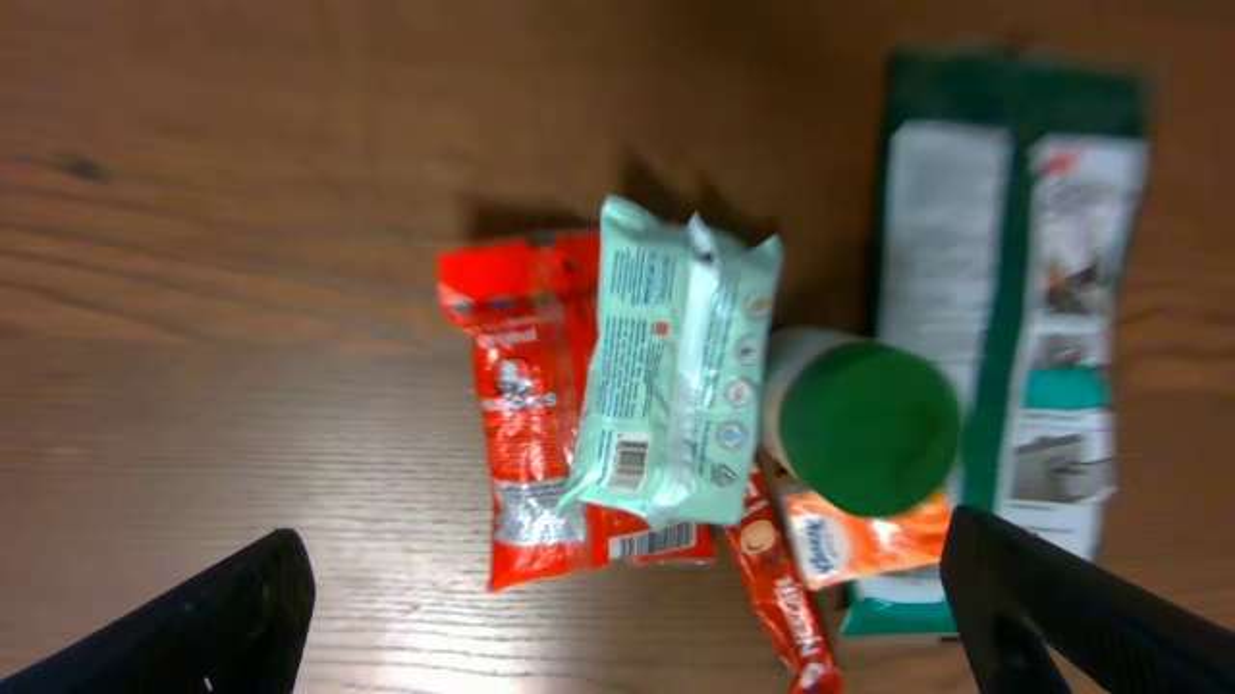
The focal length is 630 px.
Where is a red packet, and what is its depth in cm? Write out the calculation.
Location: (782, 606)
Opposite edges: (749, 600), (799, 579)
Apparent span = √((799 − 749)² + (600 − 579)²) = 54 px
True span ≈ 2.8 cm
Depth = focal length × true span ÷ apparent span = 630 × 2.8 ÷ 54 = 32.7 cm
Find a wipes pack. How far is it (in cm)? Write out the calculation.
Location: (687, 282)
Opposite edges: (651, 520), (694, 217)
Apparent span = √((694 − 651)² + (520 − 217)²) = 306 px
True span ≈ 13.0 cm
Depth = focal length × true span ÷ apparent span = 630 × 13.0 ÷ 306 = 26.8 cm
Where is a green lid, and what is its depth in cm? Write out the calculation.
Location: (869, 411)
Opposite edges: (789, 388), (949, 468)
Apparent span = √((949 − 789)² + (468 − 388)²) = 179 px
True span ≈ 6.7 cm
Depth = focal length × true span ÷ apparent span = 630 × 6.7 ÷ 179 = 23.6 cm
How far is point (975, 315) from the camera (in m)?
0.306
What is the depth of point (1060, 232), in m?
0.306
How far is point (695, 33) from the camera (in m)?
0.289
